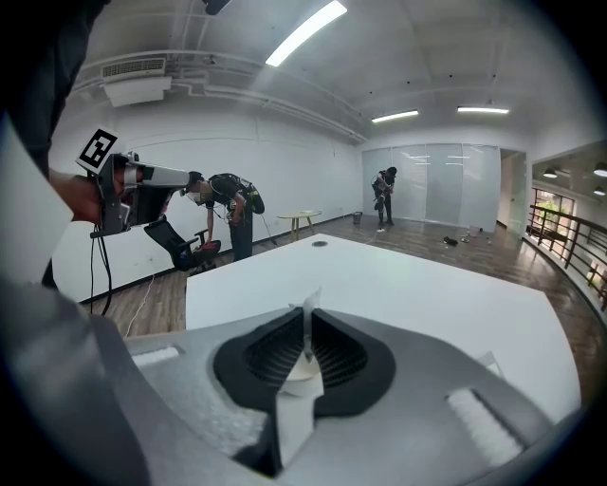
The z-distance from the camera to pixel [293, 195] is 121 inches.
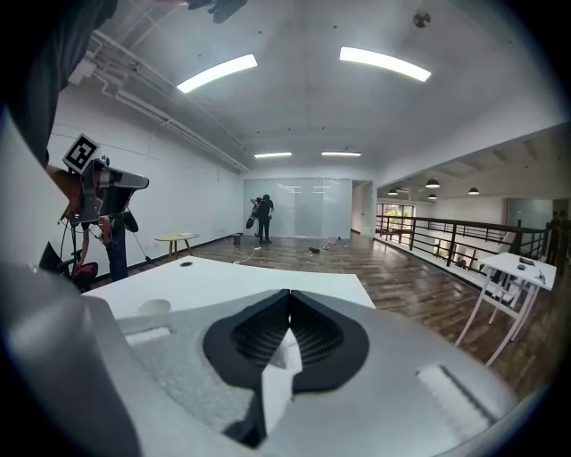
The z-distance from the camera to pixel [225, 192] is 161 inches.
